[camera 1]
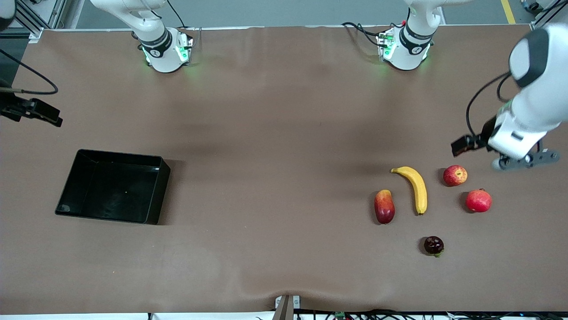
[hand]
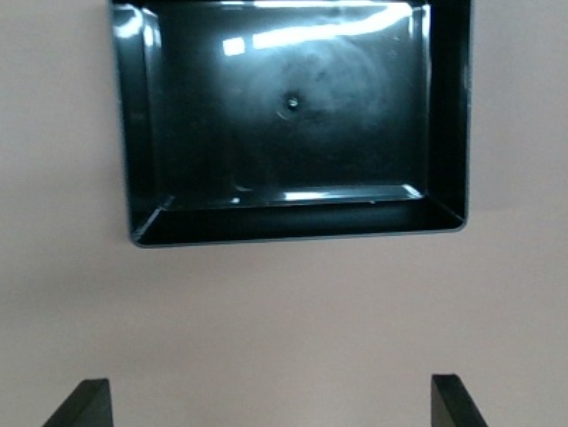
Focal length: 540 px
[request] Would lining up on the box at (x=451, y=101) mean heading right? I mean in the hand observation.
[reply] Yep.
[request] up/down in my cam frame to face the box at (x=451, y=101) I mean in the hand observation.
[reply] up
